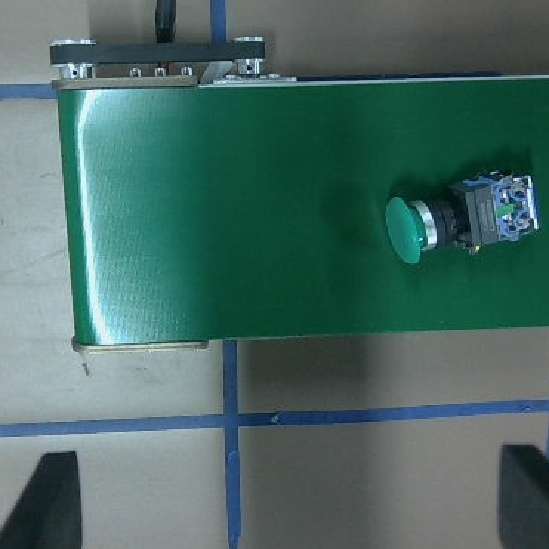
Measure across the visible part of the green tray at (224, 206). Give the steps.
True span ≈ 14.7 cm
Opposite edges: (378, 82), (385, 331)
Span in pixels = √((385 - 378)² + (331 - 82)²) = 249 px
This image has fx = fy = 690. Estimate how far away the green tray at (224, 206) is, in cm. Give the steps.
Distance = focal length × true span / span in pixels = 690 × 14.7 / 249 = 40.7 cm
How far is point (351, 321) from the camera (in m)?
0.410
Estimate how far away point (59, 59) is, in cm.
37.9
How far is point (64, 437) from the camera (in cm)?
49.6
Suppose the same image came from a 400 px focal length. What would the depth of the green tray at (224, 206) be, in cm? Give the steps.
Distance = focal length × true span / span in pixels = 400 × 14.7 / 249 = 23.6 cm
